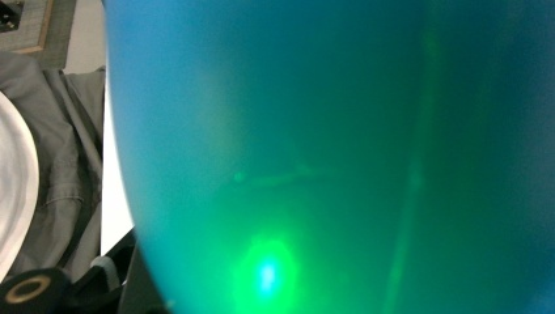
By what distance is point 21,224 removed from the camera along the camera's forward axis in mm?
251

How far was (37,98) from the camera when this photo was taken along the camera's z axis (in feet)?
1.052

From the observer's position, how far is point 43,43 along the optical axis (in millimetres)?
1168

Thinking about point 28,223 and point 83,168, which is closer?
point 28,223

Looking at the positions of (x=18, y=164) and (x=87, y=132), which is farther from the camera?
(x=87, y=132)

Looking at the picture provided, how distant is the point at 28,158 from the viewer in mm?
280

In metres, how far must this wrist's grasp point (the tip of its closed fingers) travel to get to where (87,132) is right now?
0.322

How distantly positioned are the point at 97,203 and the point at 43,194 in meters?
0.047

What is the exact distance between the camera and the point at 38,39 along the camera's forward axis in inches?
46.29

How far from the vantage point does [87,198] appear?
11.79 inches

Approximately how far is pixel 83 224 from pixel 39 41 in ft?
4.279

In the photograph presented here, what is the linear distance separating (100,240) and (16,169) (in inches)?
3.96

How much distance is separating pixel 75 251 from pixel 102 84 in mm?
209

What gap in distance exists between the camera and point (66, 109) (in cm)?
34.4

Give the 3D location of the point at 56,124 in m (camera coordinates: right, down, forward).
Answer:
(-0.249, -0.036, 0.320)

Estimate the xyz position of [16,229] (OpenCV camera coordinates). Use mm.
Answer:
(-228, 64, 248)

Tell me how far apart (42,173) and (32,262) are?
0.090 meters

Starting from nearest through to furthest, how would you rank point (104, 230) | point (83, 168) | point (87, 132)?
point (104, 230), point (83, 168), point (87, 132)

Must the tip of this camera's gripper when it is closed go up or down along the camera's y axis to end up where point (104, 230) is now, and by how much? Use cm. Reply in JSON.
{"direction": "down", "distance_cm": 5.9}

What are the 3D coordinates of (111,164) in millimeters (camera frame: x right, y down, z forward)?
(-161, 7, 275)

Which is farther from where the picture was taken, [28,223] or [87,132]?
[87,132]

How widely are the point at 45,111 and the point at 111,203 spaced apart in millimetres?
158

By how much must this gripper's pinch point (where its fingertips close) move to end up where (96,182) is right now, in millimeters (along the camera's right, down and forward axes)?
(-209, 22, 200)

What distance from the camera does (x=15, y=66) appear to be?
0.330m

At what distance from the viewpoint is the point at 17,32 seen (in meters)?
1.189

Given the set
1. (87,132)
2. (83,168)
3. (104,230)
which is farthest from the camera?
(87,132)
